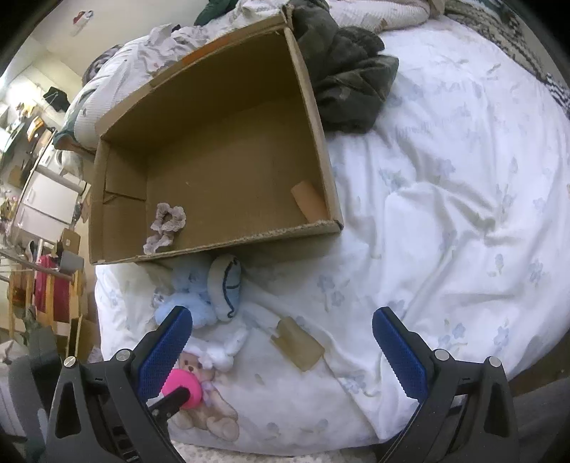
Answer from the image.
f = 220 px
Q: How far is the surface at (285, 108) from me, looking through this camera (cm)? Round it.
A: 23
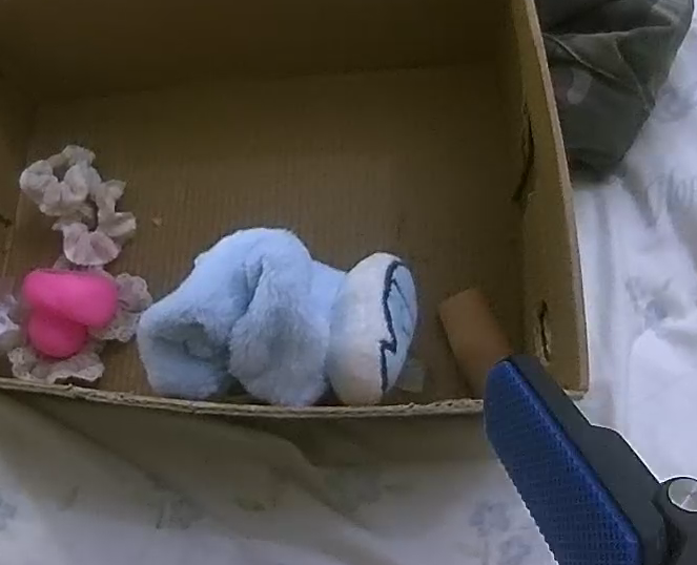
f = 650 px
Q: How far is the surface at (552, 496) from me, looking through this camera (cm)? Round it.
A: 9
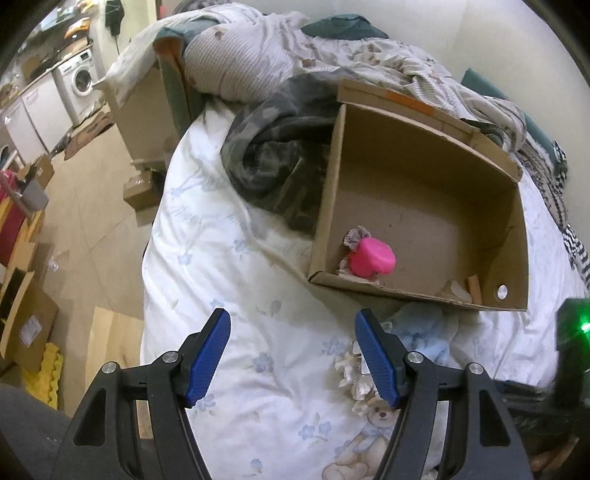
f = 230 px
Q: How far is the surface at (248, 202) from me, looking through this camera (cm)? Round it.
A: 30
